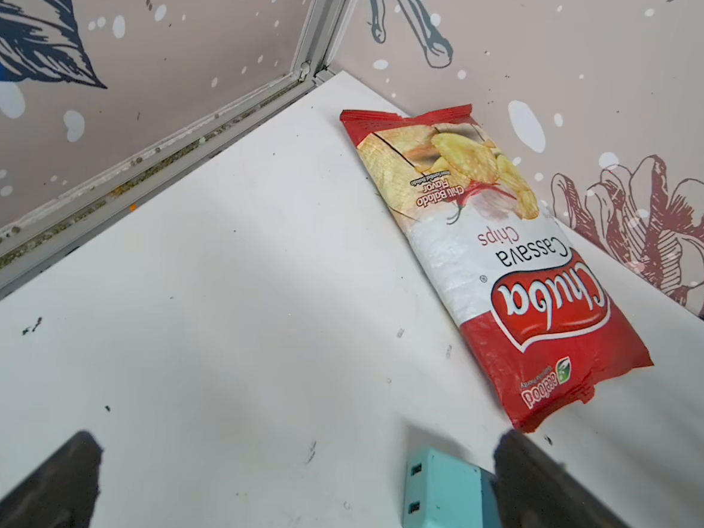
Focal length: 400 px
Question: Would at least one of these be false in the camera view: 'the teal plug is left of the gripper', 'the gripper is right of the teal plug'?
Answer: yes

Question: Would moving the gripper left in the camera's view bring it closer to the teal plug?
Answer: no

